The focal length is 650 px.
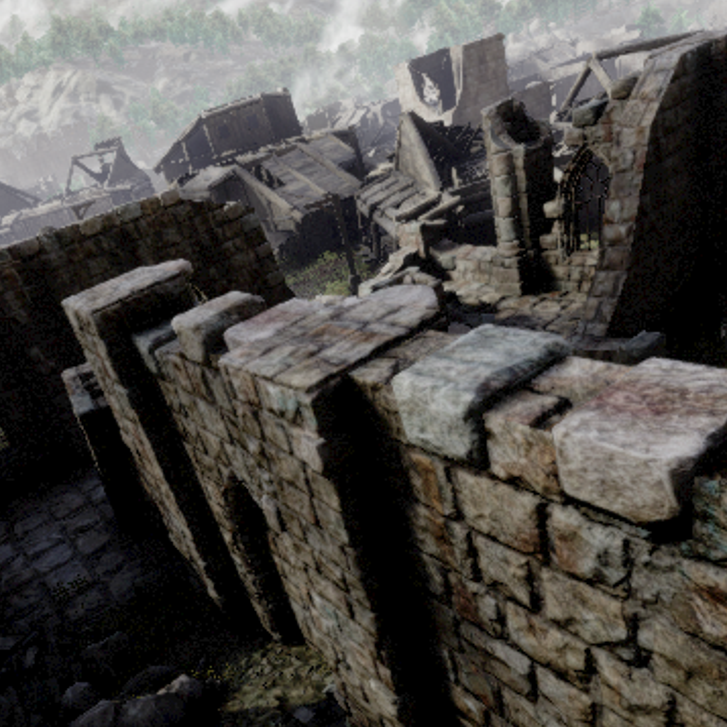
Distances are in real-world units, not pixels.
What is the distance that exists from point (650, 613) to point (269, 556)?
6252mm

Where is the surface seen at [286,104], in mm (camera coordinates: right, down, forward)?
(-6390, -20146, 54285)

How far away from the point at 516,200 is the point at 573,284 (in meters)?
3.02

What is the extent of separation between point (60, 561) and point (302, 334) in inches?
453

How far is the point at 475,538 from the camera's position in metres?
4.08

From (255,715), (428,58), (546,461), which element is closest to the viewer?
(546,461)

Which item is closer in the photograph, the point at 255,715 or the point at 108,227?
the point at 255,715

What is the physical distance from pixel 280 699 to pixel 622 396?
23.0 feet

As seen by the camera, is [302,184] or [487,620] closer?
[487,620]

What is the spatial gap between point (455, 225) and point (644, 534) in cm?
2893

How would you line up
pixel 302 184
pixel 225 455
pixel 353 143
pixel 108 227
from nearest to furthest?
pixel 225 455 < pixel 108 227 < pixel 302 184 < pixel 353 143

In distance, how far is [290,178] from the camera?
41.4 metres

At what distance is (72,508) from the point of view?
15582 mm

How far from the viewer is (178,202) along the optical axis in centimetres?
1873

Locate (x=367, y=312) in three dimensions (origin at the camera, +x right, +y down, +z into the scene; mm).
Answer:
(13, -377, 5240)

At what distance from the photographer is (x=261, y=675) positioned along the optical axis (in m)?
8.78

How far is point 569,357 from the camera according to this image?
3881 millimetres

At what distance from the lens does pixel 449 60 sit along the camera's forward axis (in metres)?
58.5

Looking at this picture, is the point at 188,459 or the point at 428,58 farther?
the point at 428,58

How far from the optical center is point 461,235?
94.8 ft

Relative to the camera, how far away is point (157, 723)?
7.55m

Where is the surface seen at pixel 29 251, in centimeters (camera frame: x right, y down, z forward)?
(-854, -282, 1638)

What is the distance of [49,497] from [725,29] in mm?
19264
